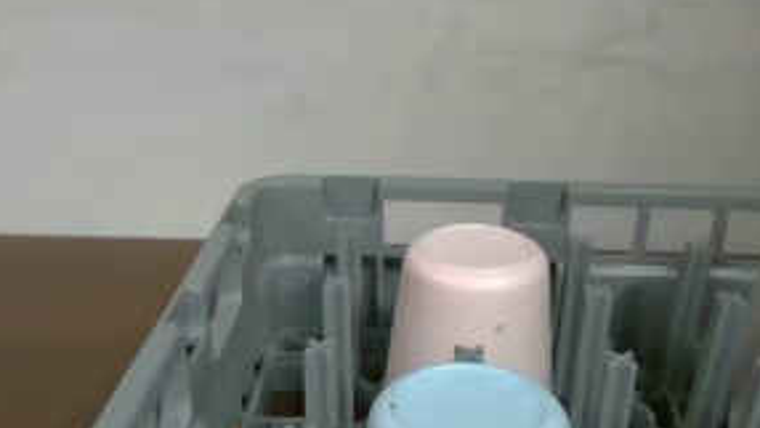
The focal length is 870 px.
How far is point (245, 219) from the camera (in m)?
0.418
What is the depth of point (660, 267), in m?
0.445
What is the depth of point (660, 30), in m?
0.549
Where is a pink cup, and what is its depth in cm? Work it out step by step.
Position in the image: (476, 269)
Endpoints: (396, 301), (548, 306)
Apparent size = √((548 − 396)² + (306 − 301)²) = 152 px
True size ≈ 6.0 cm
Depth = focal length × true size / apparent size = 870 × 6.0 / 152 = 34.3 cm
